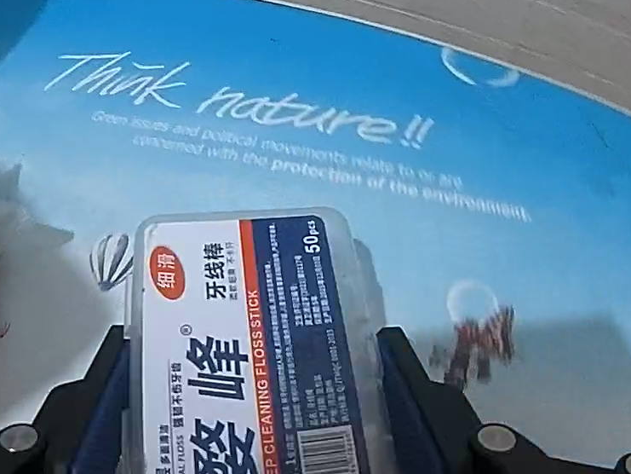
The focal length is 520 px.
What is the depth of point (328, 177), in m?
0.167
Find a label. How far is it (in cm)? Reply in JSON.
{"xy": [255, 436], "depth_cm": 9.3}
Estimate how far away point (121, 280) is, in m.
0.146
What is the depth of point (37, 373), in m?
0.128
